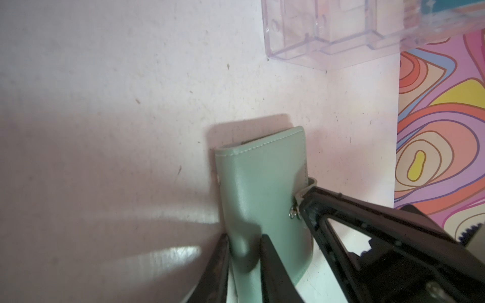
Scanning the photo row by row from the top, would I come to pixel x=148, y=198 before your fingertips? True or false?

true

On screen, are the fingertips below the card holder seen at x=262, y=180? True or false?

true

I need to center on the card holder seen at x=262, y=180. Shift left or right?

right

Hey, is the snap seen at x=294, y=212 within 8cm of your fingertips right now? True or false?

true

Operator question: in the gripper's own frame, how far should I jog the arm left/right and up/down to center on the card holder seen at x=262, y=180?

1.2cm right, 2.9cm up

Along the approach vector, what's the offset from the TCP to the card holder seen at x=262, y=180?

1.7cm

